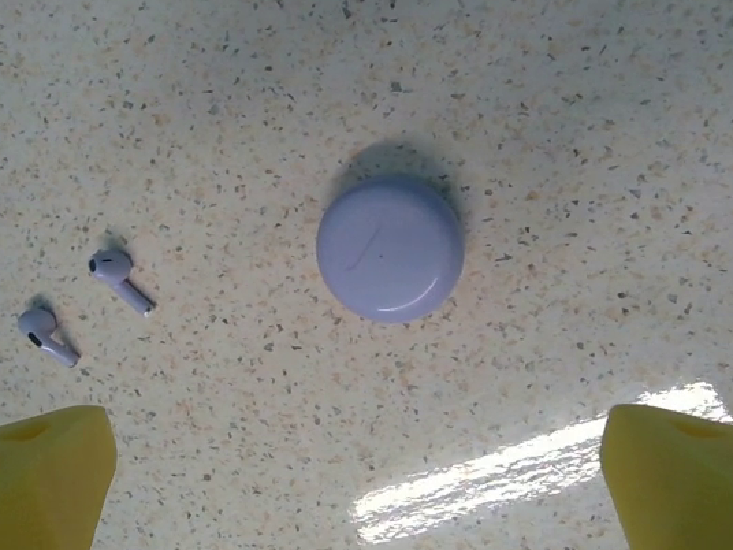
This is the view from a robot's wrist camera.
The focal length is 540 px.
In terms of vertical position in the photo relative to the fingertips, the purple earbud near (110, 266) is further up.
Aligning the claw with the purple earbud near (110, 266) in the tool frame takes 9.9 cm to the left and 3.6 cm down.
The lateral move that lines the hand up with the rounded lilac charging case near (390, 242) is 1.2 cm to the right.
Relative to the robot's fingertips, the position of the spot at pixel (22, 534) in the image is lower.
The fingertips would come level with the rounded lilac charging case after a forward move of 8.6 cm.
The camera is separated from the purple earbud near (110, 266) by 21.7 cm.
